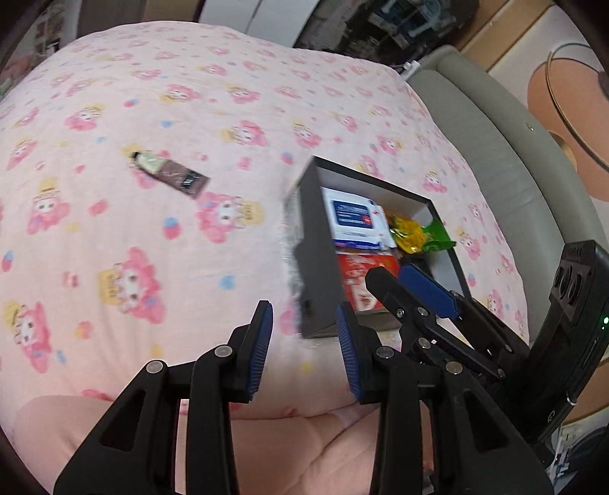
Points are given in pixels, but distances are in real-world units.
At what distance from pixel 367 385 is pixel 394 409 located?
0.016 m

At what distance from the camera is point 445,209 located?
0.546 meters

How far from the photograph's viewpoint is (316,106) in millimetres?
586

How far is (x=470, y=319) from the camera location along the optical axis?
13.0cm

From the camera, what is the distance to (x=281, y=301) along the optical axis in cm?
29.9

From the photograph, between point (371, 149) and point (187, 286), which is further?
point (371, 149)

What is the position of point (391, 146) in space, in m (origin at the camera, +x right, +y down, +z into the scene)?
(0.264, -0.307, 0.617)

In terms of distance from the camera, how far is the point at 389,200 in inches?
16.61

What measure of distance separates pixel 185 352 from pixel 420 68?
1586mm

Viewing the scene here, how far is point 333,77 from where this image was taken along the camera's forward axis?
77.3cm

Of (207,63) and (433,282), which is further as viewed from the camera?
(207,63)

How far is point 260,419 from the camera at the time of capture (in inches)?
9.01

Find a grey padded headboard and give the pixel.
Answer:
(506, 145)

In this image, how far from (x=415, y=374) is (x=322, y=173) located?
325 mm

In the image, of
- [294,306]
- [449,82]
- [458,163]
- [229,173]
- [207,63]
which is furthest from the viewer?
[449,82]

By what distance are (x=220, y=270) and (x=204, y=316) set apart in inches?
2.45

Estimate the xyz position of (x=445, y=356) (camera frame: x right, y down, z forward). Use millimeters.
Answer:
(60, 45, 77)

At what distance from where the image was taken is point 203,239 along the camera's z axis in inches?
11.36
